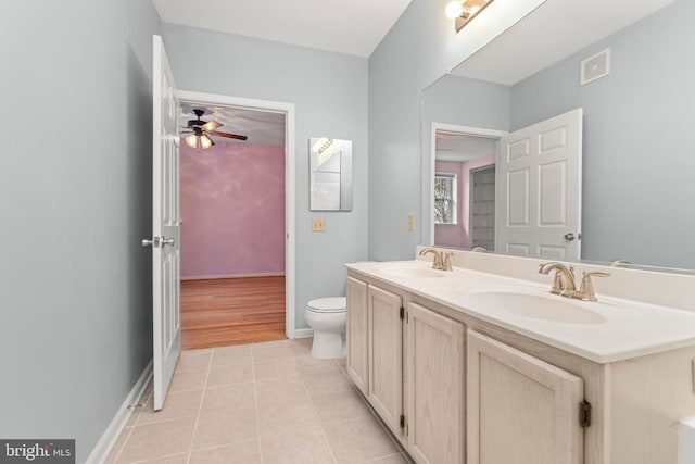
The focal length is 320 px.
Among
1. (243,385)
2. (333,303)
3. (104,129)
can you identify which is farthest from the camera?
(333,303)

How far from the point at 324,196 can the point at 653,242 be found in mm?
2268

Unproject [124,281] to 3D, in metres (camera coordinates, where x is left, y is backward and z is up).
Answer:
(1.19, -1.69, -0.27)

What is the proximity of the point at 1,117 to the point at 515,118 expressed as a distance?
1.81m

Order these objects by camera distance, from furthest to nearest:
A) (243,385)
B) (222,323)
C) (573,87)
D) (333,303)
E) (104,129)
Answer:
1. (222,323)
2. (333,303)
3. (243,385)
4. (104,129)
5. (573,87)

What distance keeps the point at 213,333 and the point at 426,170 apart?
7.81 ft

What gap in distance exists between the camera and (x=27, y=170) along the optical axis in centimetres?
94

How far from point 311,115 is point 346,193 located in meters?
0.77

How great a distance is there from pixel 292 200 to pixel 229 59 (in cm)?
127

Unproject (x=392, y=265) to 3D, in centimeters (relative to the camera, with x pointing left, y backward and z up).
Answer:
(-28, -193, -21)

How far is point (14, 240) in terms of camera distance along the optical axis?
34.8 inches

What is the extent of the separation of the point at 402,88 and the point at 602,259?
185 centimetres

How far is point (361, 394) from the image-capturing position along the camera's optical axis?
1.85 metres

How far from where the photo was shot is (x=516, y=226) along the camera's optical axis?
146 centimetres

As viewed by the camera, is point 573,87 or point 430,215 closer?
point 573,87

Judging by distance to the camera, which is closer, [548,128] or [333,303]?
[548,128]

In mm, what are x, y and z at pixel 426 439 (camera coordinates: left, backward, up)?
(-283, -1134, -745)

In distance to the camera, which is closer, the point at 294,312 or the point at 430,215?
the point at 430,215

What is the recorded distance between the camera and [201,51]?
8.38ft

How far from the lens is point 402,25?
241 centimetres

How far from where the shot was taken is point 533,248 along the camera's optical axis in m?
1.37

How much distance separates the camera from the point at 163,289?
5.92ft

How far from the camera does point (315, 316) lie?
2348 mm
